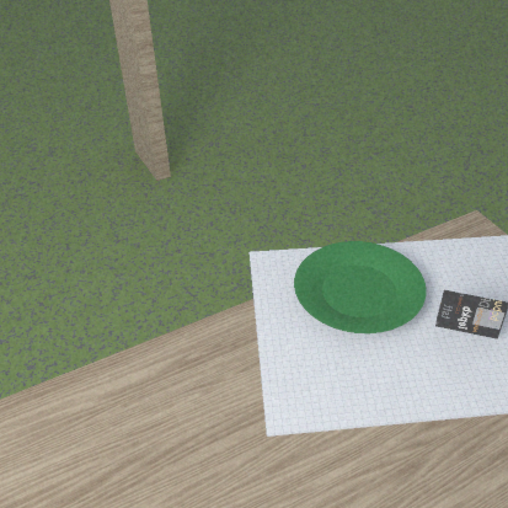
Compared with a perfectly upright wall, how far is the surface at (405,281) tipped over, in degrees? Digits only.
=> 71
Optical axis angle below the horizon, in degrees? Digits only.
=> 42
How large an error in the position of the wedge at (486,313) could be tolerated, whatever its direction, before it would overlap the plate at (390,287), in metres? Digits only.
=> 0.020
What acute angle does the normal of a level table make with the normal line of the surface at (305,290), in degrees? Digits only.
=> 14
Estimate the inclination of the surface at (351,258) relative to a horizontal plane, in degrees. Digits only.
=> 22
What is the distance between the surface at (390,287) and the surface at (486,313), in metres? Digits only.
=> 0.134
